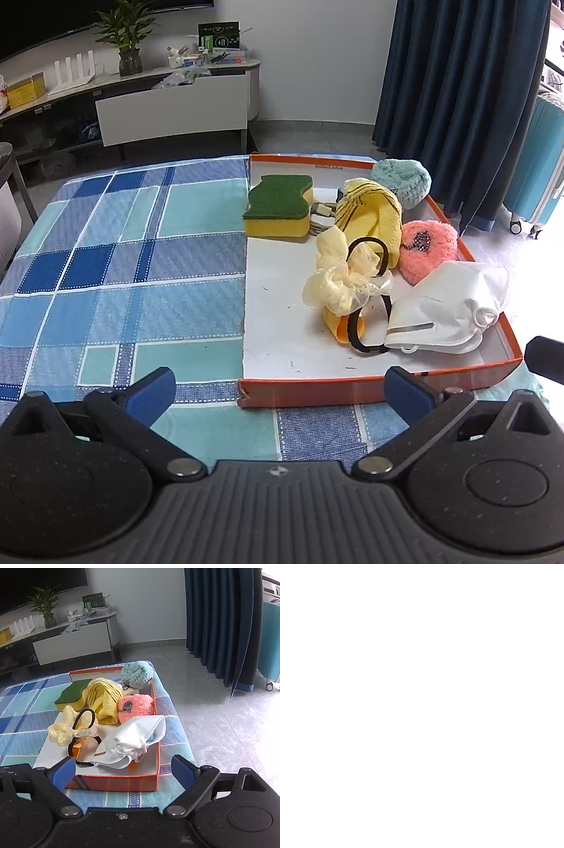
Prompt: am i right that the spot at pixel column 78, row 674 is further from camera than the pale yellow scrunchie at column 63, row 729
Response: Yep

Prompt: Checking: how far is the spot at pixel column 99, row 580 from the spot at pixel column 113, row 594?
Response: 19.6 cm

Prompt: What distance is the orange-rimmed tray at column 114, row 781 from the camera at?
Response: 23.3 cm

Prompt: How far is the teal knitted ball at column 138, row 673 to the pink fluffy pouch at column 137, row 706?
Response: 10.0 cm

